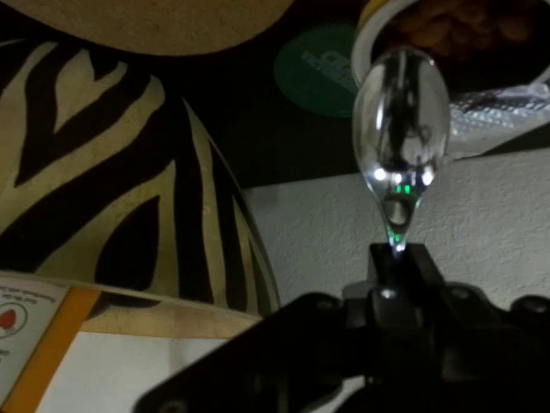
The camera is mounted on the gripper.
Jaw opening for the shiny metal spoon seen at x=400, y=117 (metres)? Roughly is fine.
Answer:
0.03 metres
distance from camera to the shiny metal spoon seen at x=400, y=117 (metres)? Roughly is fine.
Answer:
0.15 metres
